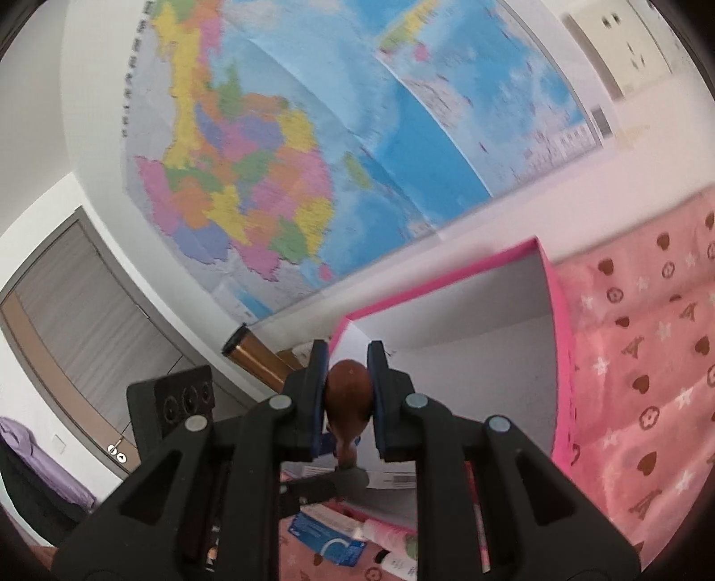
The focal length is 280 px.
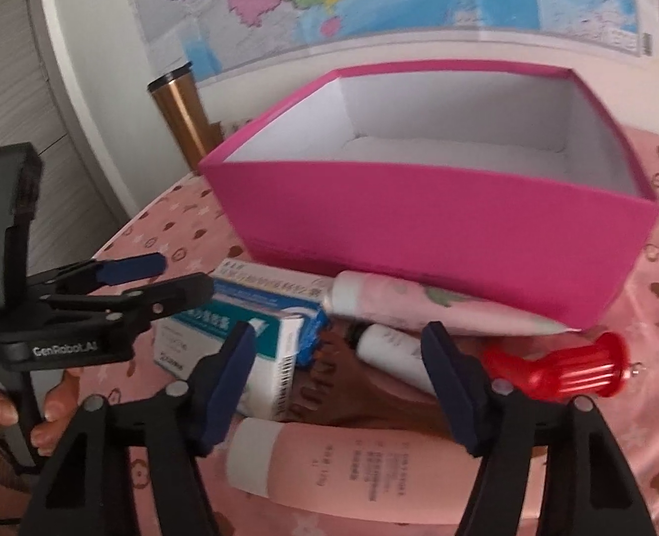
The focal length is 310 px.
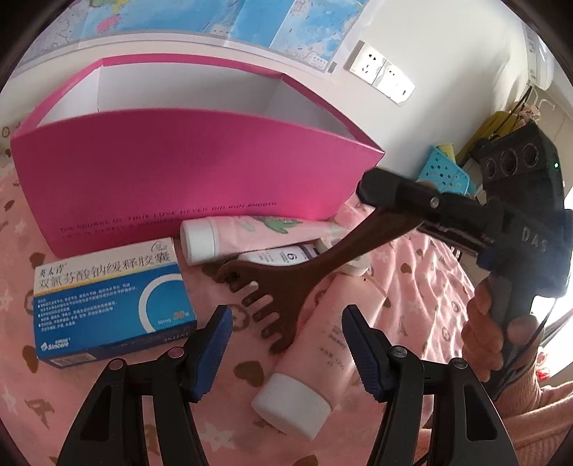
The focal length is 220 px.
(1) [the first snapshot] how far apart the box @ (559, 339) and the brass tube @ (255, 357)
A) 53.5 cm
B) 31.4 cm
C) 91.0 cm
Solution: A)
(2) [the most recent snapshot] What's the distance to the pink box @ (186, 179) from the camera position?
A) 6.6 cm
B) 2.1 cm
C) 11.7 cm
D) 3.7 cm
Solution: C)
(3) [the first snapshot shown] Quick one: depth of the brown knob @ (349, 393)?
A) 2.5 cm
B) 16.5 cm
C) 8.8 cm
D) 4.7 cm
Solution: C)
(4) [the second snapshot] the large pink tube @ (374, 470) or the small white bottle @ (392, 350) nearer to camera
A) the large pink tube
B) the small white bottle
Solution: A)
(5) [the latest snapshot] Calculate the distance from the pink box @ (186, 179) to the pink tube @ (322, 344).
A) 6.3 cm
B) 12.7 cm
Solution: B)
